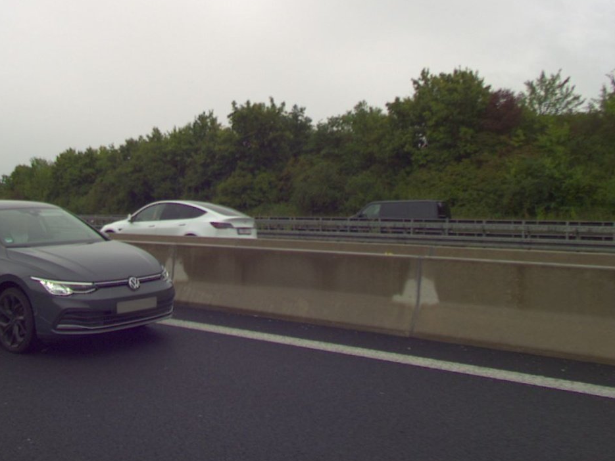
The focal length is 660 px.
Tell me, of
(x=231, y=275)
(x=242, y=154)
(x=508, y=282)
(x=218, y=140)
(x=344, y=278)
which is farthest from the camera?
(x=218, y=140)

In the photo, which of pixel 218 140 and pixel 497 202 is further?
pixel 218 140

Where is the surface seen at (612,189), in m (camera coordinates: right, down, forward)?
(17.85, -2.54, 43.19)

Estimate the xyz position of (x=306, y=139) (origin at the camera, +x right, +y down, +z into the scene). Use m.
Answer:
(-0.23, -8.62, 64.23)

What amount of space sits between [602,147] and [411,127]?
15.4m

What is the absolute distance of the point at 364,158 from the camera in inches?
2287

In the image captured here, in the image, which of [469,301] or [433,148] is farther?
[433,148]

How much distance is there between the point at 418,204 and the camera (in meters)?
51.6

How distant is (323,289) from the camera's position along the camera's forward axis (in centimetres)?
781

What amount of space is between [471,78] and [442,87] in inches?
112

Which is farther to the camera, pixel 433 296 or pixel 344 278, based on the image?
pixel 344 278

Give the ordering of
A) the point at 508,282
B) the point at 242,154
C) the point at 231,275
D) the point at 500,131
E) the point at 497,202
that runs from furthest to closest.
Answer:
the point at 242,154, the point at 500,131, the point at 497,202, the point at 231,275, the point at 508,282

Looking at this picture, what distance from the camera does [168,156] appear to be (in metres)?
74.3

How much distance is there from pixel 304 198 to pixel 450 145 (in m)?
12.4

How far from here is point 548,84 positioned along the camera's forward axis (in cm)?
5081

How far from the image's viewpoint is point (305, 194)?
56992mm

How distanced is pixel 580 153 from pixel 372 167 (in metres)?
16.5

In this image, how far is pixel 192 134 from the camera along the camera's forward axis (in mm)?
75328

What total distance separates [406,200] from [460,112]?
7781 mm

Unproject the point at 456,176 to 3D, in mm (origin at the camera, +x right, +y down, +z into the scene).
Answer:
(10669, -3952, 51070)

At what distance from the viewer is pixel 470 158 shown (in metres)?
52.3

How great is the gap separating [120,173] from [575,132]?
4929 centimetres

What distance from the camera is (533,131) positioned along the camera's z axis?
5080 cm
